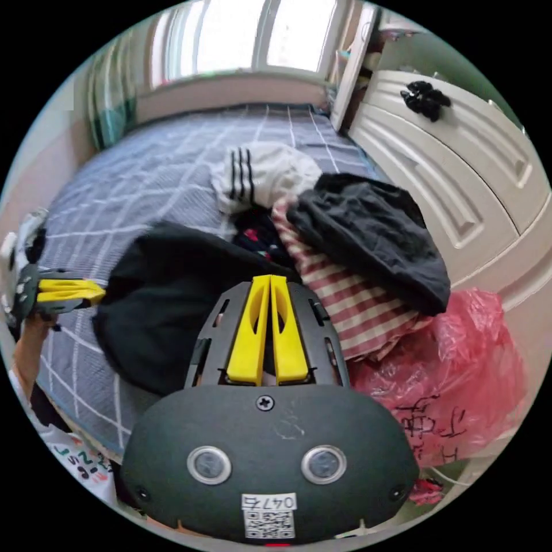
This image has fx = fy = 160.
the surface at (294, 192)–the surface at (309, 143) distance: 625mm
farther object (the surface at (294, 192) | the surface at (370, 363)): The surface at (294, 192)
the surface at (309, 143) z-depth: 657mm
